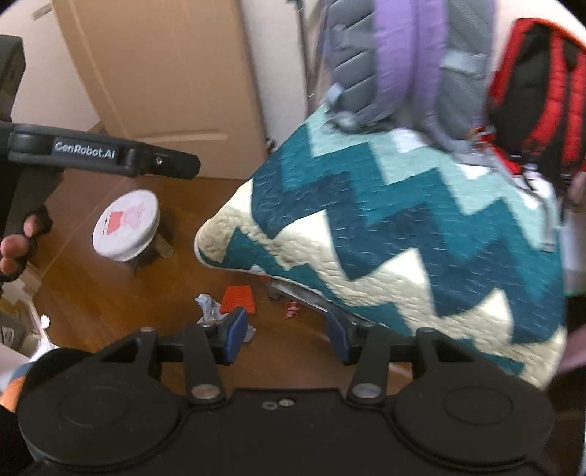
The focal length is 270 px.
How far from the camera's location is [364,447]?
0.131 ft

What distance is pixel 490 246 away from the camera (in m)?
0.34

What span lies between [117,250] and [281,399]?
0.82 metres

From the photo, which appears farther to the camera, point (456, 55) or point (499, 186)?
point (499, 186)

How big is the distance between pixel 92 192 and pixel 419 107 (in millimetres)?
1519

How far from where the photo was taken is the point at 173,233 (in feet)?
3.10

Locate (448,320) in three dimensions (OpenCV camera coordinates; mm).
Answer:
(236, 105, 344)

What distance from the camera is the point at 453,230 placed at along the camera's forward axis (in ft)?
1.19

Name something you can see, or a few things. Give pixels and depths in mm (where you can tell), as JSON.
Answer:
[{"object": "red-black backpack", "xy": [538, 92]}, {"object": "zigzag quilt", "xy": [421, 234], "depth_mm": 366}, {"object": "round stool", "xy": [126, 229], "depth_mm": 727}, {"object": "purple-grey backpack", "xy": [403, 55], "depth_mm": 321}, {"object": "door", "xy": [165, 81], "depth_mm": 710}, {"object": "wooden floor", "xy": [110, 293], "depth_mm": 828}]

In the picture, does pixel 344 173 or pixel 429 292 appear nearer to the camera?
pixel 429 292

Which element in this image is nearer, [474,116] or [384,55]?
[384,55]

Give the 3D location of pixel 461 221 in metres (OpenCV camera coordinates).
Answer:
(0.273, -0.044, 0.370)

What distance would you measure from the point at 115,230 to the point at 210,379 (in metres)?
0.85

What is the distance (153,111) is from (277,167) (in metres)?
0.71

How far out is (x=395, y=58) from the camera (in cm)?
32.9

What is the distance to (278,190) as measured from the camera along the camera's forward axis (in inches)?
17.41

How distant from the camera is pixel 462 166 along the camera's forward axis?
0.44m

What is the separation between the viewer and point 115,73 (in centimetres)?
68.4
